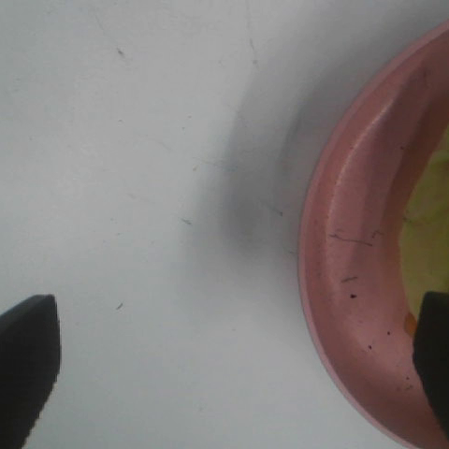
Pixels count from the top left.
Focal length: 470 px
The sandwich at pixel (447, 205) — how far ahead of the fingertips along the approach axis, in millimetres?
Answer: 84 mm
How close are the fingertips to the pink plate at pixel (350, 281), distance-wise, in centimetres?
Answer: 12.2 cm
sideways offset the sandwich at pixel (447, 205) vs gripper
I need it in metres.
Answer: 0.091 m to the right
